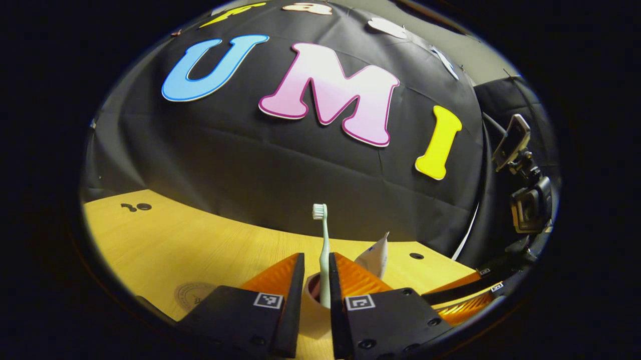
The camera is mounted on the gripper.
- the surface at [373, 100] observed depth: 15 inches
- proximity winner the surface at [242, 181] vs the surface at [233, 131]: the surface at [233, 131]
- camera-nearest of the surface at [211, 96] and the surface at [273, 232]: the surface at [211, 96]
